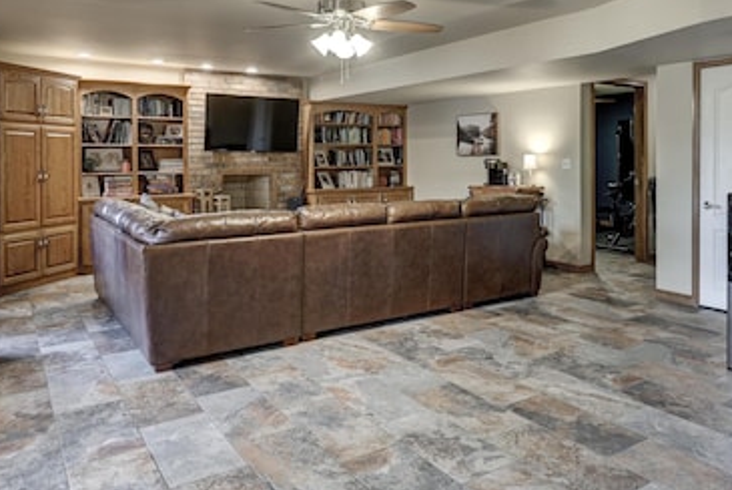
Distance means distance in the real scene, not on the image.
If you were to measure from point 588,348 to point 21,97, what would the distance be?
18.3 feet

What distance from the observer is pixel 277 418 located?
315cm

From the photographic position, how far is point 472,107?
26.1 ft

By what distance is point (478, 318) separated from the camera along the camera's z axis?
4873mm

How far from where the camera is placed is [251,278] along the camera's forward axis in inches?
161

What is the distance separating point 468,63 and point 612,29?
182cm

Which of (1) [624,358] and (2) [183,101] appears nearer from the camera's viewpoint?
(1) [624,358]

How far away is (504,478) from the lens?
2.51 m

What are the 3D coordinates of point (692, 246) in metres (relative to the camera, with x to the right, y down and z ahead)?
(2.84, 0.01, 5.10)

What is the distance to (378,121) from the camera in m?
9.32

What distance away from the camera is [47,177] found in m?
6.38

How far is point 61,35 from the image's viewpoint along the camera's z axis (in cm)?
595

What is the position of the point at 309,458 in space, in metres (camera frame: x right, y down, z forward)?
(-0.23, 0.89, 2.74)

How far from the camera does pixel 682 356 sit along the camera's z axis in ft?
12.7

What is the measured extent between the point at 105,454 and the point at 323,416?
37.8 inches

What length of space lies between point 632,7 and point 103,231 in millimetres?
4398

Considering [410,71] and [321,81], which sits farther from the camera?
[321,81]

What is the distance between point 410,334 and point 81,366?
83.2 inches

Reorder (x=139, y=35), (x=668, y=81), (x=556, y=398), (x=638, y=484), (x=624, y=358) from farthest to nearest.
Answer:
1. (x=139, y=35)
2. (x=668, y=81)
3. (x=624, y=358)
4. (x=556, y=398)
5. (x=638, y=484)

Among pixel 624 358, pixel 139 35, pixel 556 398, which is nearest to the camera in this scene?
pixel 556 398

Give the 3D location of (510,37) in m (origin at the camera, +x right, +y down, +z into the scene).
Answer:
(1.34, -1.92, 5.40)

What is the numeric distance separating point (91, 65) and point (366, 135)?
380 centimetres

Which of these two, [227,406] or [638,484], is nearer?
[638,484]
